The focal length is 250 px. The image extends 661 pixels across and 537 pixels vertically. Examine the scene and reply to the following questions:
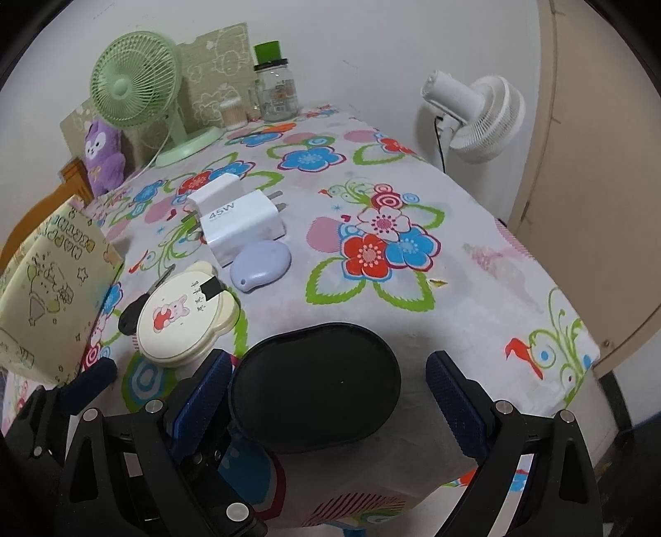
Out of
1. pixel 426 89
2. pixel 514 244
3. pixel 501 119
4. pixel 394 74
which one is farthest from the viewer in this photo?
pixel 394 74

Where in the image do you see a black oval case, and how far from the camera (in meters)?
[315, 381], 0.097 meters

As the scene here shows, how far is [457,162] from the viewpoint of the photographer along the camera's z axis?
797 mm

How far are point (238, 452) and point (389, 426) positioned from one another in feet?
0.238

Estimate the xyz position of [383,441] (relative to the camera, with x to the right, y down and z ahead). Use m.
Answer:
(0.024, 0.070, 0.095)

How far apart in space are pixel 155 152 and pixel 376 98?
2.085ft

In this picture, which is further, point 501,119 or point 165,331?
point 501,119

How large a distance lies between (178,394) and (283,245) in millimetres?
122

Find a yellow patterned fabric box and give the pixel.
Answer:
(46, 289)

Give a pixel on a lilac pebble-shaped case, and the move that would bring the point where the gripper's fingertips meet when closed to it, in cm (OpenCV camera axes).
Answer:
[260,260], offset (-4.6, -5.1, 3.4)

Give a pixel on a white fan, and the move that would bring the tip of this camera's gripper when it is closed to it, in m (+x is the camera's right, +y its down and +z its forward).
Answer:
(479, 115), offset (0.377, -0.455, 0.321)

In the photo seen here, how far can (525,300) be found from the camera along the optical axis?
0.416 feet

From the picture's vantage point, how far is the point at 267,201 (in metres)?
0.180

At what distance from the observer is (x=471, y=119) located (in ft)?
1.557

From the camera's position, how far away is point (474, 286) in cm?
14.0

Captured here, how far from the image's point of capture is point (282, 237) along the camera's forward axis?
191 mm

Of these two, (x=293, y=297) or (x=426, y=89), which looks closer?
(x=293, y=297)

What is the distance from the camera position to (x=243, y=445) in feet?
0.323

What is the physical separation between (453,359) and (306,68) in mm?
698

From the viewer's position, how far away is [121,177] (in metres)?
0.439

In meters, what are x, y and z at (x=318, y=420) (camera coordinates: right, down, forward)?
(-0.004, 0.053, 0.087)
